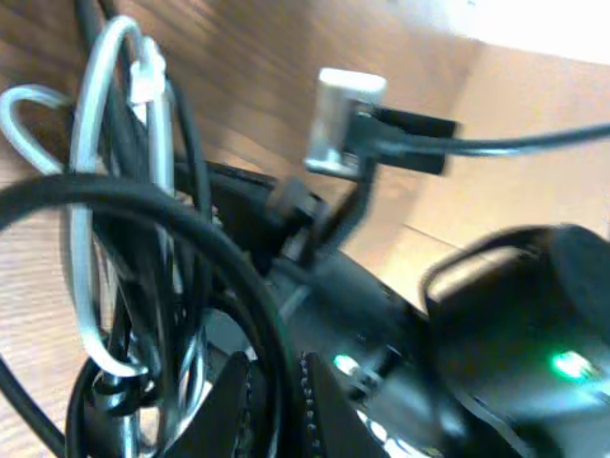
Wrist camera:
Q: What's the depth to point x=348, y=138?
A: About 154 millimetres.
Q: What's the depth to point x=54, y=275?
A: About 192 millimetres.
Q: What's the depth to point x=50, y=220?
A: About 178 millimetres.
